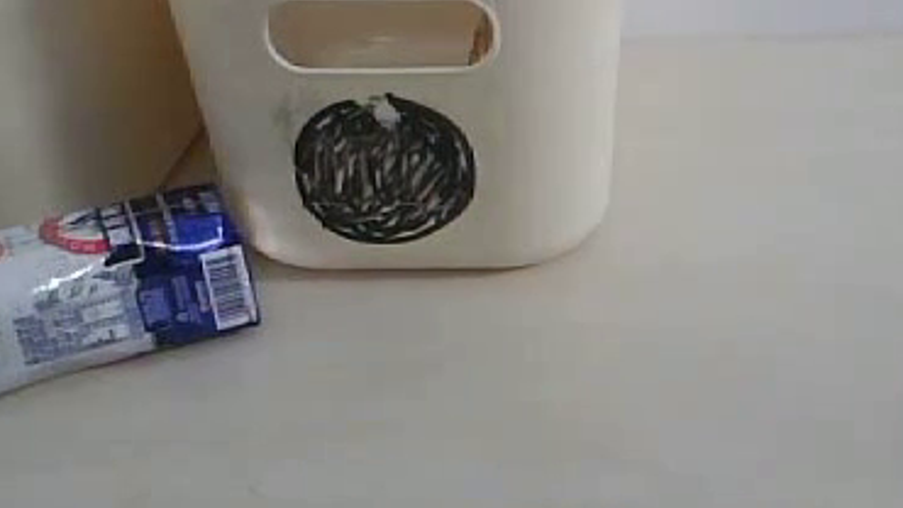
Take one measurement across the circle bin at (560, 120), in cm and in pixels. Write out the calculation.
Physical size ≈ 16.1 cm
Edges: (174, 15), (621, 15)
Size in the image = 621 - 174 = 447 px
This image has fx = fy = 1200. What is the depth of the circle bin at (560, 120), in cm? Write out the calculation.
Depth = focal length · physical size / size in the image = 1200 · 16.1 / 447 = 43.2 cm
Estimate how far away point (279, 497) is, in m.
0.386
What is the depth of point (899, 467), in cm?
39.0
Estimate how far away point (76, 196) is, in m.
0.478
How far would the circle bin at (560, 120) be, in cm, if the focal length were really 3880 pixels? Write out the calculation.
Depth = focal length · physical size / size in the image = 3880 · 16.1 / 447 = 139.7 cm
